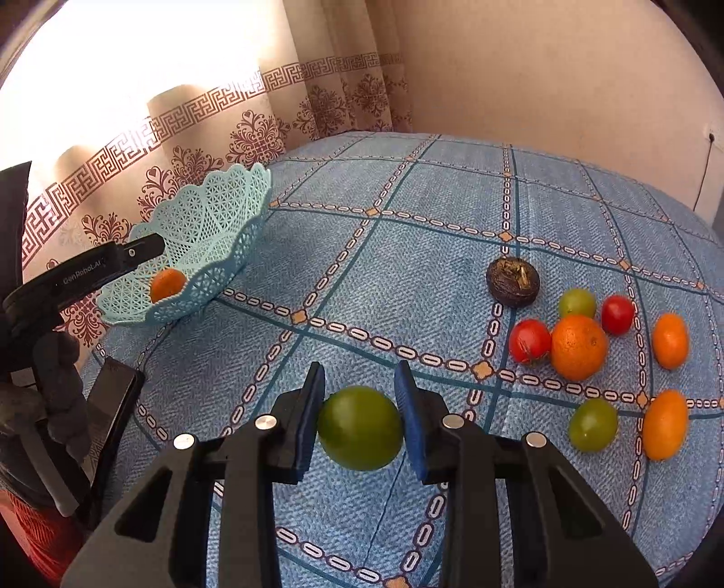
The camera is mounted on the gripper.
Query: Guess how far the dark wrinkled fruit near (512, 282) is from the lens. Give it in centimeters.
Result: about 16.2 cm
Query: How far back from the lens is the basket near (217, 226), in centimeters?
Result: about 29.5 cm
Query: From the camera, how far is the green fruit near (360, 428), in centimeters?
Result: about 8.9 cm
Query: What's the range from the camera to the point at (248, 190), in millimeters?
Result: about 279 mm
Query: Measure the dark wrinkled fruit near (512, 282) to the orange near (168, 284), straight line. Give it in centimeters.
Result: about 26.4 cm
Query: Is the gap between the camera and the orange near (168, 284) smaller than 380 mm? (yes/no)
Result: yes
